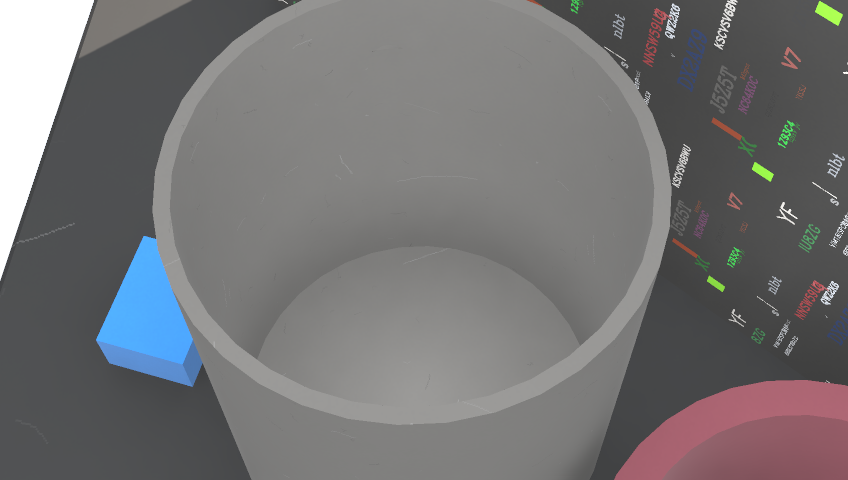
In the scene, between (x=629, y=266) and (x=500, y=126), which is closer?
(x=629, y=266)

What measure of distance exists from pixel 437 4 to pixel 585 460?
0.100 metres

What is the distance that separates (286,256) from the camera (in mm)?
310

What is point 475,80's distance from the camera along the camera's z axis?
26.8 centimetres

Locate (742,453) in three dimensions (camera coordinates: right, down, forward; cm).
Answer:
(7.1, 4.7, 28.6)

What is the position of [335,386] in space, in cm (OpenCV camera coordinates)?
(-2.2, 3.6, 31.8)

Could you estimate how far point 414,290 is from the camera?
330mm

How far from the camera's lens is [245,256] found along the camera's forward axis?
0.288 m

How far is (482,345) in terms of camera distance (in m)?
0.323

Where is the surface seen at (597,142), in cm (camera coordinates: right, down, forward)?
(3.4, -1.9, 25.5)

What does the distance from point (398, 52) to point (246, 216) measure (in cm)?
5.0

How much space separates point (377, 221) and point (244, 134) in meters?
0.071

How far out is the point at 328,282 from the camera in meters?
0.332

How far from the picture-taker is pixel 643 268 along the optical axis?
0.711 feet

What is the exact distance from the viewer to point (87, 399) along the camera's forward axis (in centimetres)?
32.2

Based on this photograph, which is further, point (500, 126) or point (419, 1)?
point (500, 126)

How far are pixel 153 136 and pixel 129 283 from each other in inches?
2.16

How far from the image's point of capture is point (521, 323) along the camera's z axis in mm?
326

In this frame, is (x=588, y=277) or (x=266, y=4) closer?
(x=588, y=277)

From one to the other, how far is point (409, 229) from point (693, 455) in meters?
0.097

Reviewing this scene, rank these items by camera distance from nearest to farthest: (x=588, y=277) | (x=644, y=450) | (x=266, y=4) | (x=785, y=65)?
(x=785, y=65) → (x=644, y=450) → (x=588, y=277) → (x=266, y=4)

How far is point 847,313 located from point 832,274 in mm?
12

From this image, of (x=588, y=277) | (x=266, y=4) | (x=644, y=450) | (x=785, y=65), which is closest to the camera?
(x=785, y=65)
